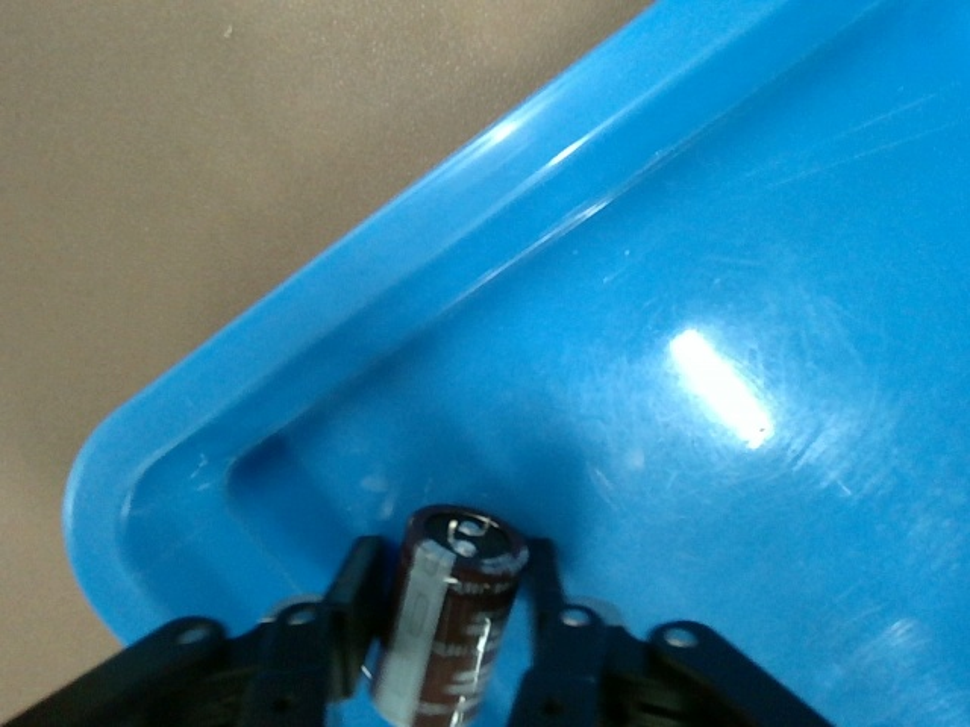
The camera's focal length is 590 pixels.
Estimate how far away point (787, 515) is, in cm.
15.1
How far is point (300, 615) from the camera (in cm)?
11.8
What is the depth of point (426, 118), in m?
0.14
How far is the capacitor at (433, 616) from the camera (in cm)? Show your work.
Real span ≈ 2.5 cm
Edge pixels: (395, 609), (502, 631)
Apparent span = sqrt((502 - 395)^2 + (631 - 609)^2) = 109 px
Distance from the camera = focal length * real span / apparent span = 590 * 2.5 / 109 = 13.5 cm
